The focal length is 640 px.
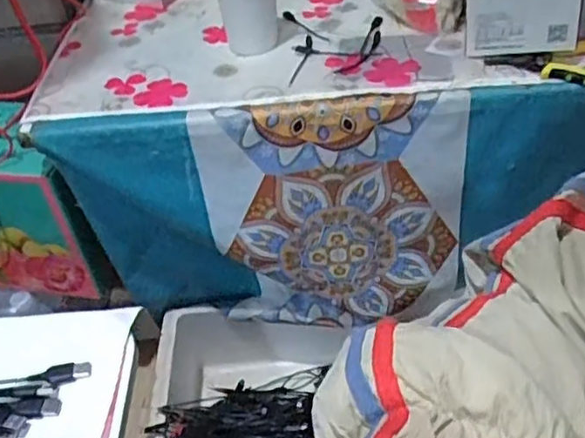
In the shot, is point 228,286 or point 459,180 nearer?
point 459,180

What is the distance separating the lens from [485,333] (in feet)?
1.041

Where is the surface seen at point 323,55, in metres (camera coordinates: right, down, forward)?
(0.038, -0.204, 0.799)

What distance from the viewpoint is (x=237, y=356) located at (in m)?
1.061

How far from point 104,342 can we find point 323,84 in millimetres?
396

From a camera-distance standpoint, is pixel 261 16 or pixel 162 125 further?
pixel 261 16

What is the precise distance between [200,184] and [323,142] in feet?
0.524

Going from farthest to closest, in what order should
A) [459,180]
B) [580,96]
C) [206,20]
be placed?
[206,20], [459,180], [580,96]

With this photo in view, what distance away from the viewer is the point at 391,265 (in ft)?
2.875

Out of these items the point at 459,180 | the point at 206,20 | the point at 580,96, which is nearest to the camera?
the point at 580,96

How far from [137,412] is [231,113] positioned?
575 millimetres

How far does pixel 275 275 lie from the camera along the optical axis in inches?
34.77

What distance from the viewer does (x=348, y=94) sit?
2.407 feet

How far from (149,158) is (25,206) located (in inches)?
8.05

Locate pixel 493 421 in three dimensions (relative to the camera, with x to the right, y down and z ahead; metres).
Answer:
(0.079, 0.079, 0.251)

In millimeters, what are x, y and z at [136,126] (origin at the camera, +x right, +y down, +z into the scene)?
(-176, -104, 723)

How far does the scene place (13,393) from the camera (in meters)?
0.482

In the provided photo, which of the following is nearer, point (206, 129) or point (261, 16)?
point (206, 129)

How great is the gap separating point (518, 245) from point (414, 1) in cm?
53.0

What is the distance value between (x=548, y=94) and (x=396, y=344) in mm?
536

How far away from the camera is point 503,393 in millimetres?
251

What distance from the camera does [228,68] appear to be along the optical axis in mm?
809

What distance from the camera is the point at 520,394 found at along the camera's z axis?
0.253 metres
